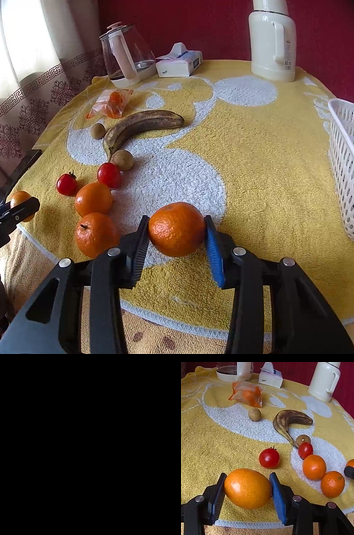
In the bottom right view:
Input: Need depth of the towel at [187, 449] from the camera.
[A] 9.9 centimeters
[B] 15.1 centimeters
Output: B
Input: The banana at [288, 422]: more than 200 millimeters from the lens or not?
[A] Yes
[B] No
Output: A
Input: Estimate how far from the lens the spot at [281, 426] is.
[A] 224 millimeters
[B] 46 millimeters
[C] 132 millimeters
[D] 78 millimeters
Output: A
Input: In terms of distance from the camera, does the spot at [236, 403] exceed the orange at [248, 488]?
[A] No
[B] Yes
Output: B
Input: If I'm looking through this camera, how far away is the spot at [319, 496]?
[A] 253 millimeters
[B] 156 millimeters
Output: B
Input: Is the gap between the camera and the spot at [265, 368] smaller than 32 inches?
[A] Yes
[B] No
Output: A
